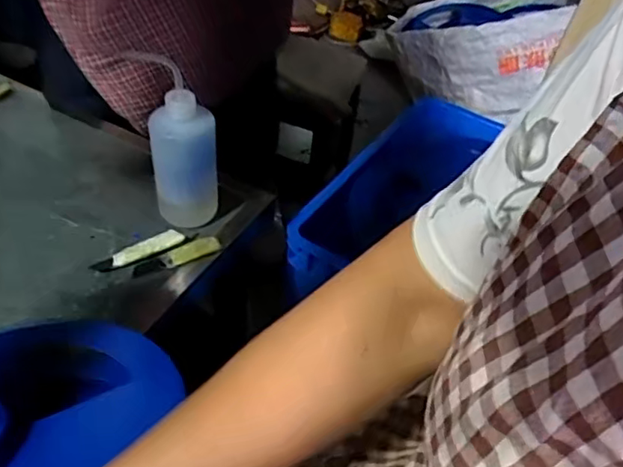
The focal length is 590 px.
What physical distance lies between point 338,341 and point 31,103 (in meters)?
0.75

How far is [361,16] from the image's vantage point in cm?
222.6

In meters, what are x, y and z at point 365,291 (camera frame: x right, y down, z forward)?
(0.030, 0.032, 0.320)

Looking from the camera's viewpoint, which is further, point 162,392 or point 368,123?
point 368,123

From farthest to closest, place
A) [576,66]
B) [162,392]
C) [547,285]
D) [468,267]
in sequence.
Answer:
[162,392] → [468,267] → [576,66] → [547,285]

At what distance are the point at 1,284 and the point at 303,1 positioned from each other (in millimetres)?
1728

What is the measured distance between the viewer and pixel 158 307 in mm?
641

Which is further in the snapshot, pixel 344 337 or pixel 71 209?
pixel 71 209

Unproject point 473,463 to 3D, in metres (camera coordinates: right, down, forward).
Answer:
(0.056, 0.079, 0.204)

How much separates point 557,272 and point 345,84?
119.9 centimetres

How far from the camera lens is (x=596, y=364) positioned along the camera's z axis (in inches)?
6.24

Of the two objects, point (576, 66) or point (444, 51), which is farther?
point (444, 51)

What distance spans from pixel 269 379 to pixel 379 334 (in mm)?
62

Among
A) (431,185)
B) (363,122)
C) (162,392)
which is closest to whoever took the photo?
(162,392)

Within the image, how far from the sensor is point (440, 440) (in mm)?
224

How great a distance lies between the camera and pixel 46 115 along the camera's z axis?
2.770ft

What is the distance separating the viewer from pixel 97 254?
669 mm

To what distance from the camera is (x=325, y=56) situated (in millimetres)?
1369

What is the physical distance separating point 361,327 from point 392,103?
1.58m

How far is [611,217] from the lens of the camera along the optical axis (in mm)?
187

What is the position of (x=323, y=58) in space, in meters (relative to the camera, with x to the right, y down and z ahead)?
(0.027, -0.404, 1.350)

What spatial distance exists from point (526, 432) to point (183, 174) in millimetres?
510

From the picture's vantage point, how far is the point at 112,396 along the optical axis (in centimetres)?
41.6
